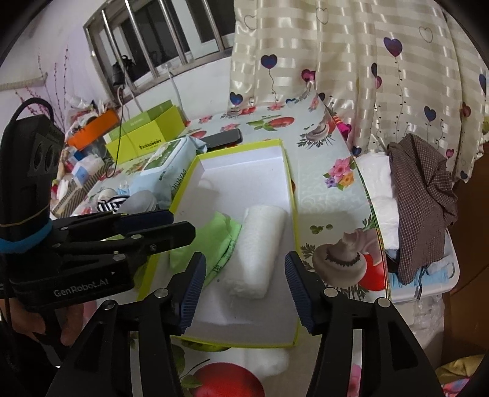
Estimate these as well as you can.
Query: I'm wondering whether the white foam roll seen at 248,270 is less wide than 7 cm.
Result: Yes.
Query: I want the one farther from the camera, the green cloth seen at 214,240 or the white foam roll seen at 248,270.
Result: The green cloth.
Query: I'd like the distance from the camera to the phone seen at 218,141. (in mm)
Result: 411 mm.
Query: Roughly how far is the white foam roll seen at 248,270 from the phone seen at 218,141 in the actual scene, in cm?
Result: 33.6 cm.
